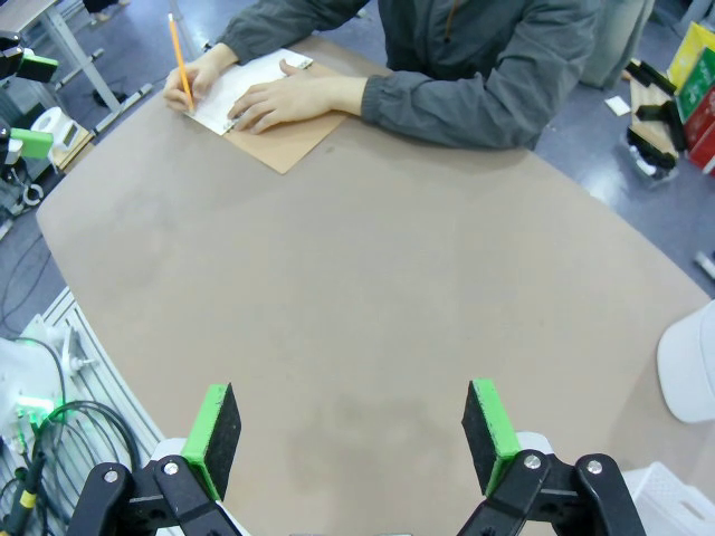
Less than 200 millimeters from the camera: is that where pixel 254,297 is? No
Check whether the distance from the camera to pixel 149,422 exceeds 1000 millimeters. No
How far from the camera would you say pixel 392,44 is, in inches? 26.2 inches
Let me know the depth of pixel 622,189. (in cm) 150.3 centimeters
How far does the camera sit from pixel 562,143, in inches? 63.3 inches
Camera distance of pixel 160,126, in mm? 597 millimeters
